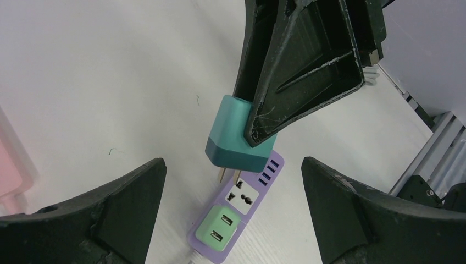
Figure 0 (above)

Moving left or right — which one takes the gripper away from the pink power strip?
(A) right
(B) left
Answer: (A) right
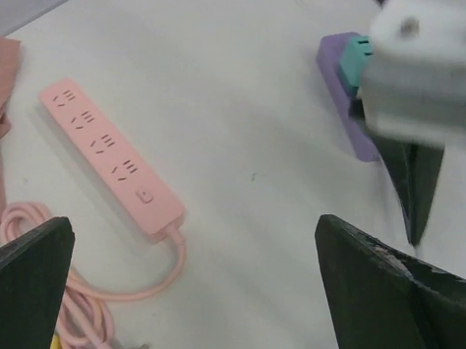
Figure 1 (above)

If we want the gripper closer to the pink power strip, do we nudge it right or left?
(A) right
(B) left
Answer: (B) left
